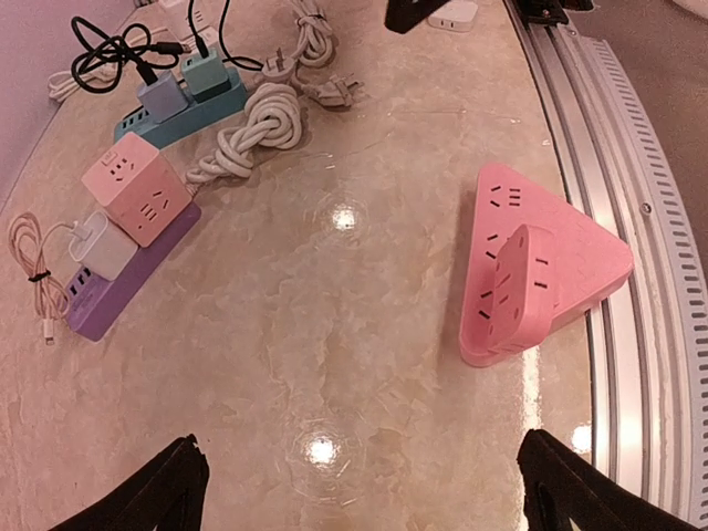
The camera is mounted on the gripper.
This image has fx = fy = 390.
With pixel rows counted downward from the top edge, which has the smaller row number, the teal strip or the pink triangular socket block located at (578, 249)?
[A] the teal strip
[B] the pink triangular socket block

A

If the teal strip and the pink triangular socket block located at (578, 249) swapped places, would the teal strip look bigger to the camera afterward?
[A] yes
[B] no

A

Suppose a straight sweep across the picture passes the teal strip and then the pink triangular socket block located at (578, 249). Does it end on the left or right side?
[A] left
[B] right

B

Which is horizontally closer to the left edge of the image, the teal strip or the pink triangular socket block located at (578, 249)?
[A] the teal strip
[B] the pink triangular socket block

A

With one ping from a sonar on the camera, would it pick up the echo off the teal strip before the one off the pink triangular socket block located at (578, 249)?
[A] yes
[B] no

B

